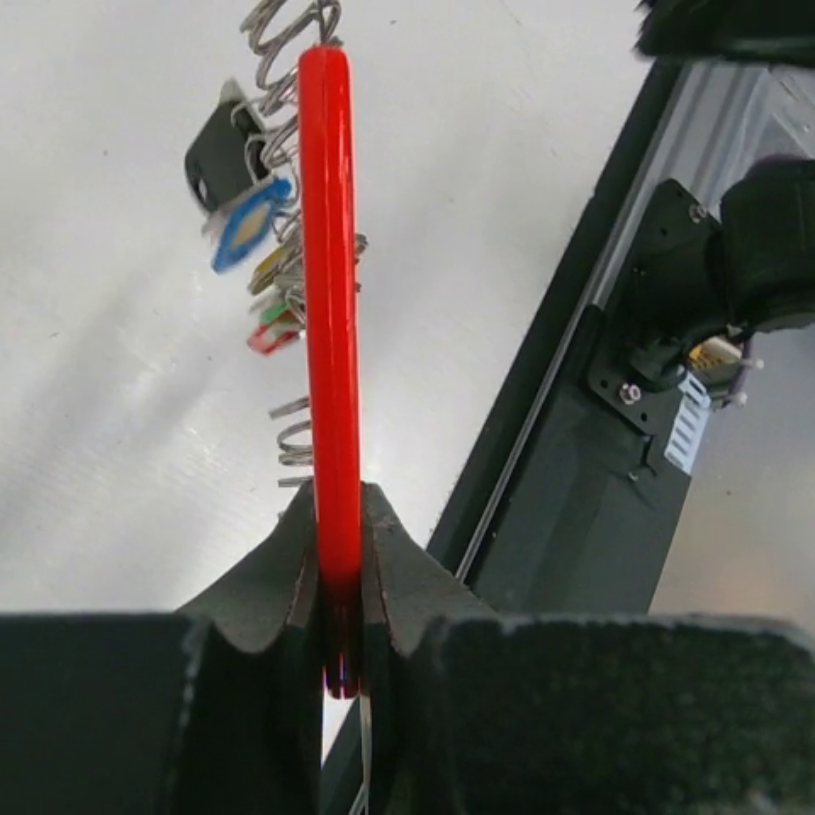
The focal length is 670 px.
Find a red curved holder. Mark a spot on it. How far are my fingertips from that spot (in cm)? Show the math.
Where the fingertips would meet: at (342, 494), depth ≈ 14.9 cm
Red curved holder: at (325, 126), depth ≈ 7.9 cm
Ahead = object depth − fingertip depth = 7.9 − 14.9 = -7.0 cm
Right of the fingertips ≈ -0.1 cm
Down from the fingertips ≈ -5.2 cm
Distance = √(ahead² + right² + down²) = √((-7.0)² + (-0.1)² + (-5.2)²) = 8.7 cm
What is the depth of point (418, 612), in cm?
7.7
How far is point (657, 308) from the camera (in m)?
0.45
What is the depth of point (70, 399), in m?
0.31
